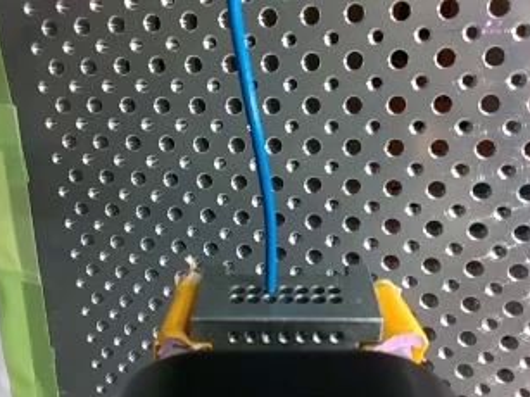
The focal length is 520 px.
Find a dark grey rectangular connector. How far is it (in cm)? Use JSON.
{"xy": [320, 315], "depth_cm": 10.9}
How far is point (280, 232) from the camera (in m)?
0.282
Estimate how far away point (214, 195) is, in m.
0.284
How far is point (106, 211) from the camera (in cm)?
30.7
